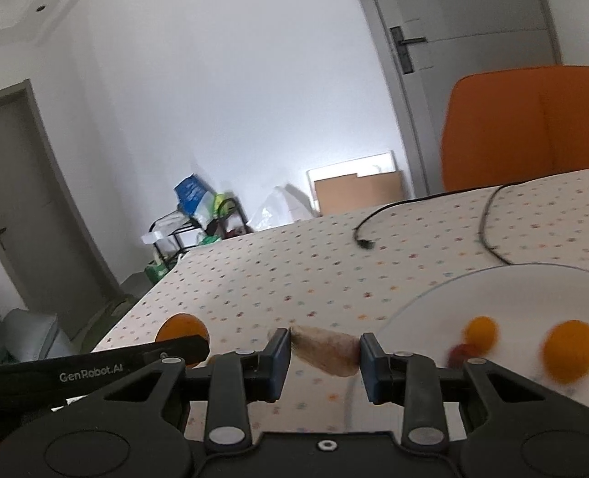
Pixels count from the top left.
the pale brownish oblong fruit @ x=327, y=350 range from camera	125 mm
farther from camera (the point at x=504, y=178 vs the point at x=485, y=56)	The point at x=485, y=56
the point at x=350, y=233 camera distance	456 mm
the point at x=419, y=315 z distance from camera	224 mm
